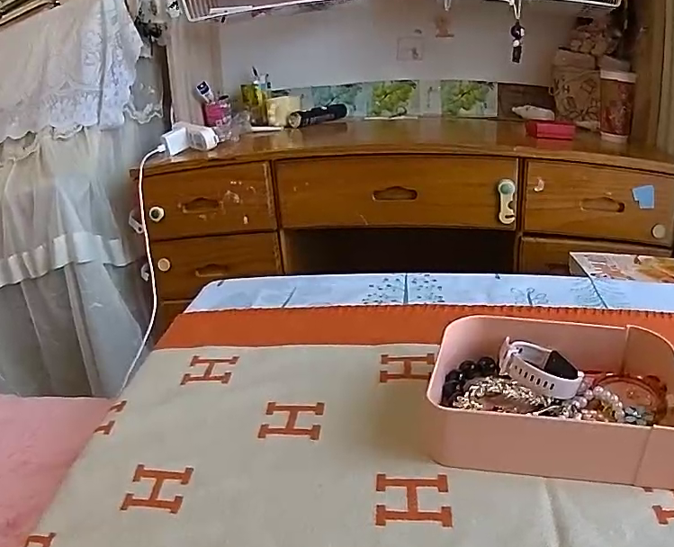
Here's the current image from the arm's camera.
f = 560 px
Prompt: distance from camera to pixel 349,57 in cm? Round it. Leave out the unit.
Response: 154

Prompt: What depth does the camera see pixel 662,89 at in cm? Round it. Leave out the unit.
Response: 107

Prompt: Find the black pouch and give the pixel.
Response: no black pouch in this image

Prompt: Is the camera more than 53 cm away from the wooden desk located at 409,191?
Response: yes

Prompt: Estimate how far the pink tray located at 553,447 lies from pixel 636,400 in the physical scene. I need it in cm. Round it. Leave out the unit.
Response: 12

